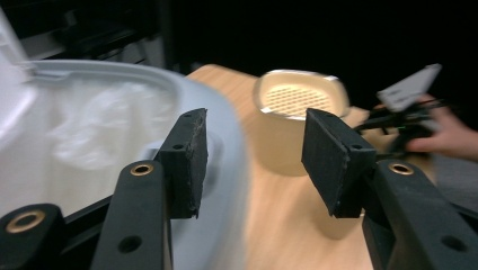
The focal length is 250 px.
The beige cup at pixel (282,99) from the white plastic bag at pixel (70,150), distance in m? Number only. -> 0.31
